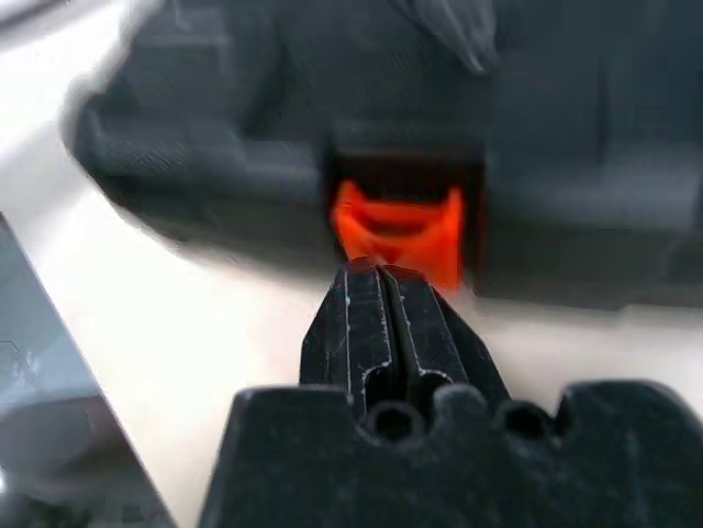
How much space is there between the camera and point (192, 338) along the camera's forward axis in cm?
15.8

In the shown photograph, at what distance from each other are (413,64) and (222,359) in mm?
111

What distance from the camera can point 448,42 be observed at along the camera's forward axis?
10.8 cm

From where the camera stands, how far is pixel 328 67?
113mm

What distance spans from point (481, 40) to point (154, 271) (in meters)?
0.146

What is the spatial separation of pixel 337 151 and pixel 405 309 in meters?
0.039

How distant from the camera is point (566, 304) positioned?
11.5 cm

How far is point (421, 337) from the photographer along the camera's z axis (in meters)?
0.073

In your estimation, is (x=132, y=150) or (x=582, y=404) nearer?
(x=582, y=404)

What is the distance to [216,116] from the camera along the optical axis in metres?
0.113

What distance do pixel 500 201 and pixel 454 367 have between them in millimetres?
37

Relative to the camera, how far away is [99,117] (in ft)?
0.410

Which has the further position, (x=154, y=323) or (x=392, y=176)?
(x=154, y=323)

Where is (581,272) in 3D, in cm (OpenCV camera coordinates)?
(5.2, 0.2, 9.6)

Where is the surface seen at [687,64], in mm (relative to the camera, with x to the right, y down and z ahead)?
(71, -41, 90)

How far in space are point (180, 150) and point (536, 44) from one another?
0.295 ft

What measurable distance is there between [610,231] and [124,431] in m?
0.155

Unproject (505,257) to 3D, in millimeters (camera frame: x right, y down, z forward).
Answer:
(36, -1, 97)

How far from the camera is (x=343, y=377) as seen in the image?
6.3 centimetres

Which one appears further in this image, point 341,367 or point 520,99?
point 520,99

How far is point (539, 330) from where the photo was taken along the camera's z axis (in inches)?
4.72

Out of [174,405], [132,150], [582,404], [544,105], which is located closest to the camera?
[582,404]

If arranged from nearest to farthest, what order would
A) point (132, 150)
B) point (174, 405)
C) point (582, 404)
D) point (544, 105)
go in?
point (582, 404)
point (544, 105)
point (132, 150)
point (174, 405)
